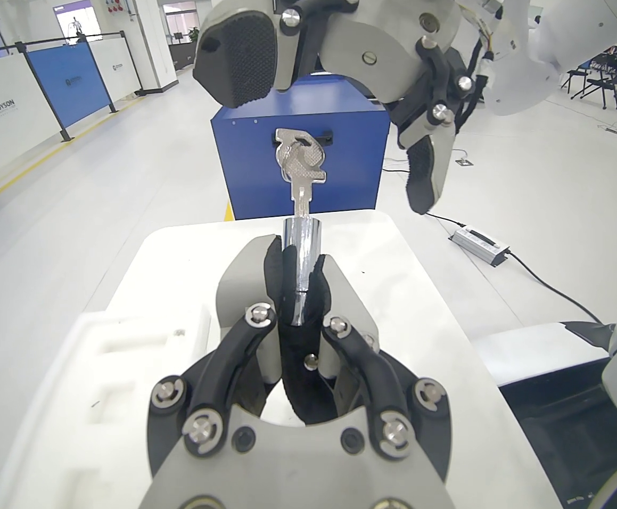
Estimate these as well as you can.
The distance from the camera to point (181, 64) comes out to 5.9 meters.
The distance from the camera to point (105, 152) is 2.7 meters.
In the comparison between the flat silver key at (299, 164) and point (527, 193), the closer to the camera is the flat silver key at (299, 164).
For point (81, 104) versus point (379, 89), the deeper object is point (81, 104).
Looking through the camera, point (54, 130) is about 3.0 meters away.
Point (44, 24) has a depth from the camera of 3.3 meters.
The distance of point (379, 89) from point (81, 104) is about 5.1 meters.
distance from point (527, 193) to the flat silver key at (299, 164) is roughly 2.4 meters
